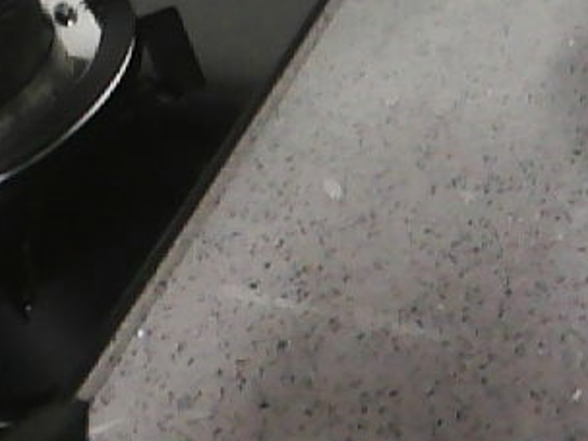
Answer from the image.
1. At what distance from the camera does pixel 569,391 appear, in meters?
0.275
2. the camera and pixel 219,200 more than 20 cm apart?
Yes
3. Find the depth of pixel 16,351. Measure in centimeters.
32.3
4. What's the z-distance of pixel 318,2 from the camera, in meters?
0.420
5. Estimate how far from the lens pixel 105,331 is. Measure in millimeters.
322
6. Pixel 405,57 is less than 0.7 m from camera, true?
Yes
